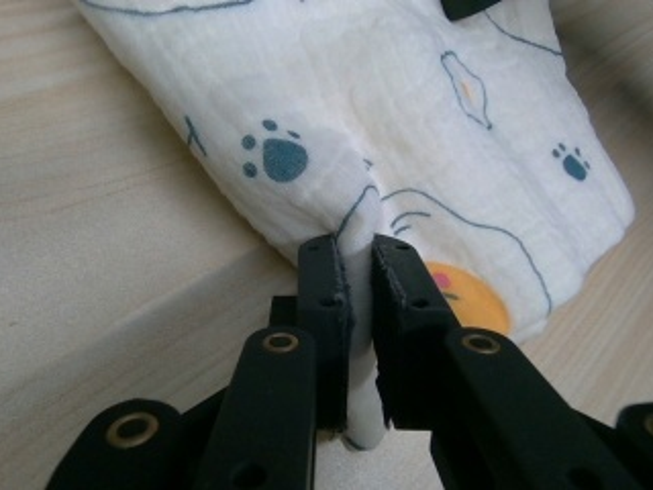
As seen in the photo, which lies farther from the camera: the surface at (x=521, y=37) or the surface at (x=70, y=364)? Tell me briefly.
I'd go with the surface at (x=521, y=37).

Estimate the distance between the camera and the surface at (x=39, y=307). Measure in inches. Tell me briefly.
About 3.6 in from the camera.

Say which is nearer to the lens: the surface at (x=23, y=325) or the surface at (x=439, y=92). Tell me briefly.
That would be the surface at (x=23, y=325).

What depth does the camera see the surface at (x=190, y=70) at, in inches? Tell me briefly.
3.6 in, roughly.

The surface at (x=80, y=333) — depth, in inches? Tell me briefly.
It's roughly 3.6 in from the lens.

